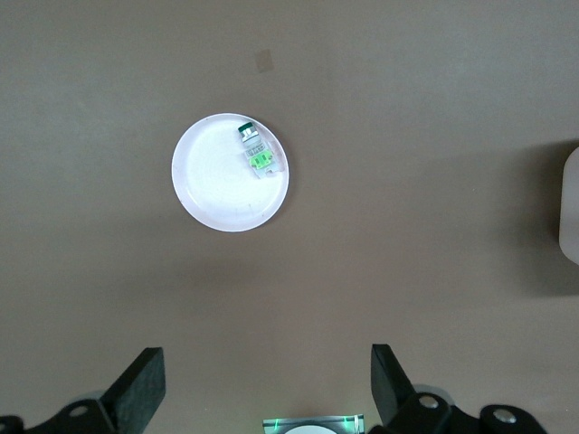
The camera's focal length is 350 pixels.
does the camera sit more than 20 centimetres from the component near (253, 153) yes
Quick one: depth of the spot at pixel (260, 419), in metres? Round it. It's roughly 0.67 metres from the lens.
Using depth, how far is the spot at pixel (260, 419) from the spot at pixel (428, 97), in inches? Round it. About 26 inches.
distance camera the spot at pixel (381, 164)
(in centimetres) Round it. The camera is 55 centimetres from the spot at pixel (381, 164).
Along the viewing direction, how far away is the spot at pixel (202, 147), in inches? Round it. 22 inches or so.
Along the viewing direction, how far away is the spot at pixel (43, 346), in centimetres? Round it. 66 centimetres from the camera.
